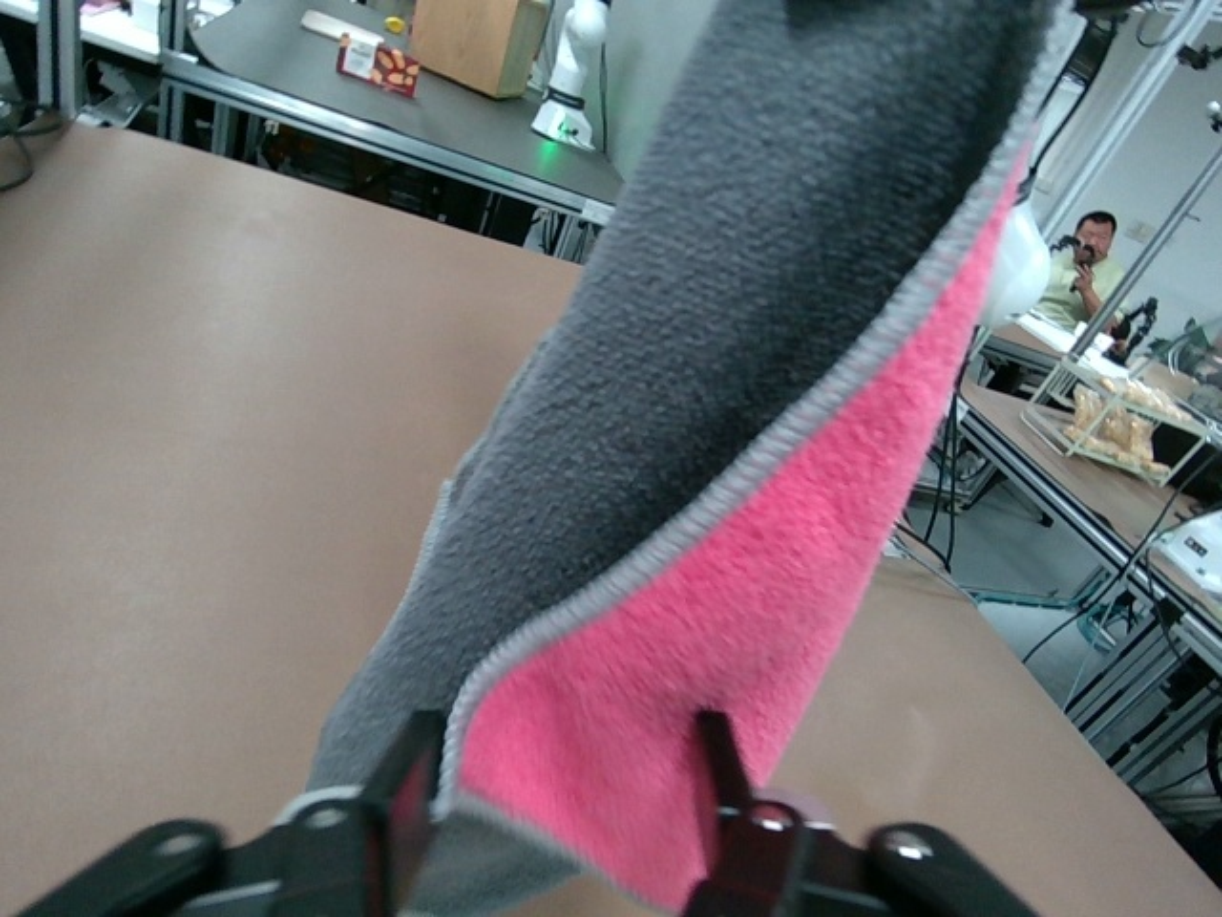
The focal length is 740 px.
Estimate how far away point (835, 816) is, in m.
0.556
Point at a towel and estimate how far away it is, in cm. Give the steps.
Pixel: (659, 530)
Opposite edges: (534, 354), (889, 531)
Span in the image = √((889 − 534)² + (531 − 354)²) = 397 px
Physical span ≈ 7.5 cm
Depth = focal length × physical span ÷ span in the image = 740 × 7.5 ÷ 397 = 14.0 cm
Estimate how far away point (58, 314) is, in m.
0.719
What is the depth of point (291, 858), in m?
0.102
